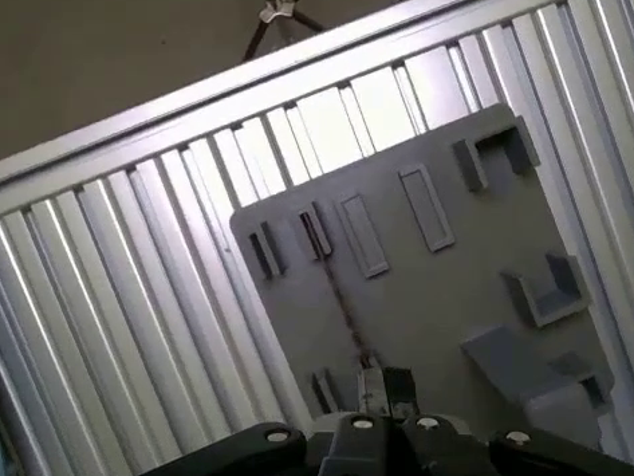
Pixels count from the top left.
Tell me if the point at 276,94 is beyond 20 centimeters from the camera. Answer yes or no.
yes
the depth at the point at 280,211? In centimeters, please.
36 centimeters
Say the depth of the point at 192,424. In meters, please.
0.38 meters
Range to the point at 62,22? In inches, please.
45 inches
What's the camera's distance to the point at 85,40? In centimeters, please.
113 centimeters
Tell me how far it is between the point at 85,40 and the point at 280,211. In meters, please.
0.99 meters
